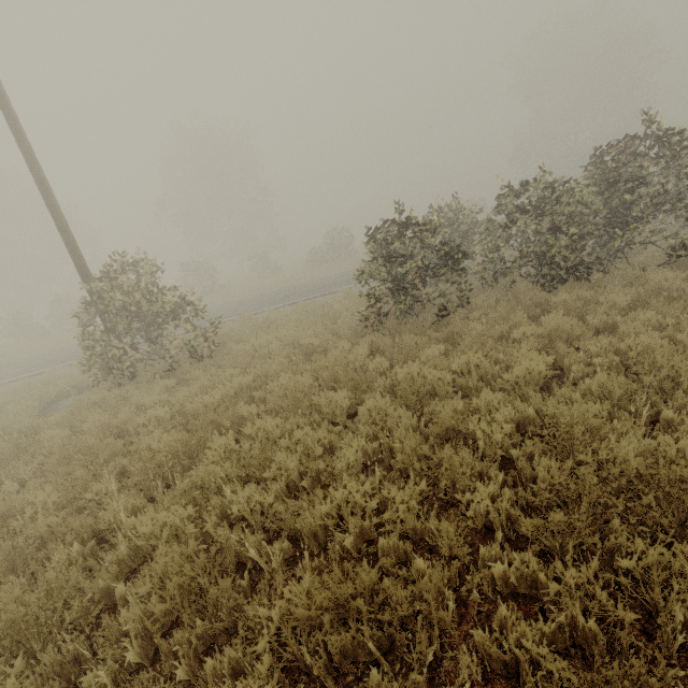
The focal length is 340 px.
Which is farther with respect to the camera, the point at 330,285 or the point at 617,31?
the point at 617,31

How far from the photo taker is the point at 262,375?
7.75 meters

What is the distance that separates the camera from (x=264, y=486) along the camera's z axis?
172 inches

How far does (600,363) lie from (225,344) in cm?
1005

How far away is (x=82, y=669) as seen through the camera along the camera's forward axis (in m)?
2.93

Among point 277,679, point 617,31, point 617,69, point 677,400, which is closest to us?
point 277,679

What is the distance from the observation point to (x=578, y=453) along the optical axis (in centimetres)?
371

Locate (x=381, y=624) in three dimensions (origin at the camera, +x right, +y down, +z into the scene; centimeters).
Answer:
(29, 219, 269)

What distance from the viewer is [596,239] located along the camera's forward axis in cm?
969

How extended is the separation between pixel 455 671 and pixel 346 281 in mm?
17398

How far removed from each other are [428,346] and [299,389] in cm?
270

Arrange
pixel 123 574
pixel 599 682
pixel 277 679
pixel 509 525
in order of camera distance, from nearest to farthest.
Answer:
pixel 599 682 < pixel 277 679 < pixel 509 525 < pixel 123 574

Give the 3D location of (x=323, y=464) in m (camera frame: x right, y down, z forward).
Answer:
(-0.27, 1.53, 4.36)

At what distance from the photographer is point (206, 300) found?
1013 inches

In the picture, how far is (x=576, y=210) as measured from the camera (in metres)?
8.06

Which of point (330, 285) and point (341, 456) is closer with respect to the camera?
point (341, 456)

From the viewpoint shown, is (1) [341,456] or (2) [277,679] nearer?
(2) [277,679]

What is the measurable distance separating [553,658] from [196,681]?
260 cm

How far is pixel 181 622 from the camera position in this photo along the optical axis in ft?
10.4

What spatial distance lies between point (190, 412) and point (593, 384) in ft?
21.3

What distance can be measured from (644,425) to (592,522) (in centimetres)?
204

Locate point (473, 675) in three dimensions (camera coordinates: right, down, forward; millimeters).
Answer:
(885, 2265, 2350)

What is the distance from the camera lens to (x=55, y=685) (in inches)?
99.5
